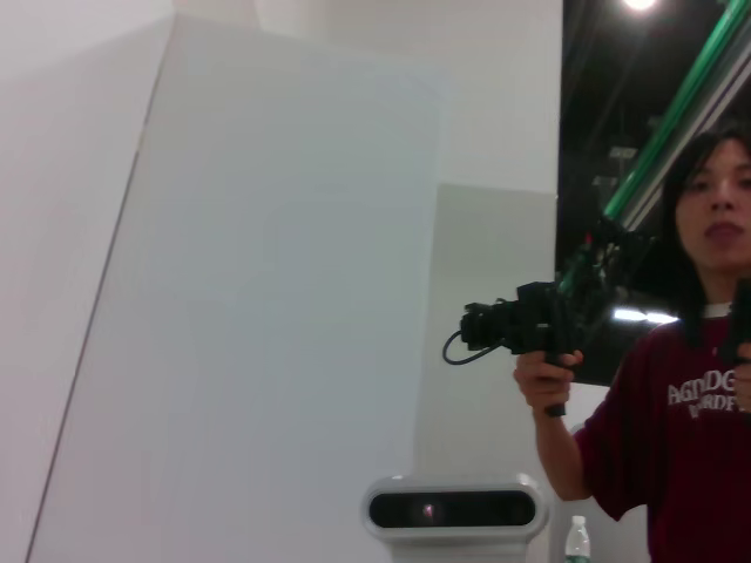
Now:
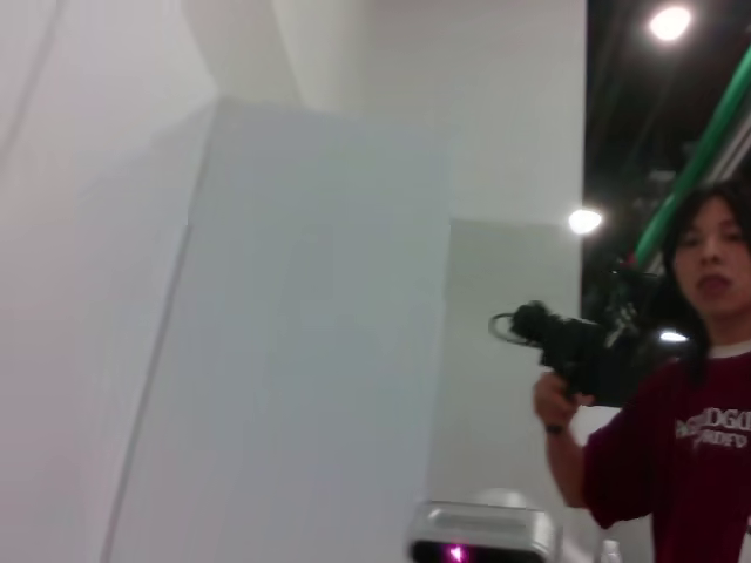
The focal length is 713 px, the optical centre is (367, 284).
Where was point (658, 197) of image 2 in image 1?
[619, 175]
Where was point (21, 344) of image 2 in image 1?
out of view
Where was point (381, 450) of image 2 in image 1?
[367, 422]
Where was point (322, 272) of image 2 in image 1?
[298, 219]
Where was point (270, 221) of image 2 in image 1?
[237, 159]
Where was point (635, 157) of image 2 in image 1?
[598, 133]
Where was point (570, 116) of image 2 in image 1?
[548, 77]
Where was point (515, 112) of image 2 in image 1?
[491, 71]
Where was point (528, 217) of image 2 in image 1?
[504, 182]
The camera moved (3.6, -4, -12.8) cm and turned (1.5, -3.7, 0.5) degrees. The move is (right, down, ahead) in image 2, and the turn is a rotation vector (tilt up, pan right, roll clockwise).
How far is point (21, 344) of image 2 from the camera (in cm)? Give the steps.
Same point in image 1: out of view, so can't triangulate
Depth by eye ≈ 68.4 cm
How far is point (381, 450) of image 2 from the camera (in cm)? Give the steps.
Same point in image 1: (367, 422)
Lens distortion: small
Without the rotation = (367, 422) rotated by (-1.5, 3.7, -0.5) degrees = (415, 442)
Disparity in x = 415 - 381 = 34 px
Pixels from centre = 415 - 367 = 48 px
Depth = (focal length × move right - pixels from centre × move ahead) / disparity = (713 × 3.6 - 48 × (-12.8)) / 34 = (2566.8 - (-614.4)) / 34 = 3181.2 / 34 = 93.6 cm
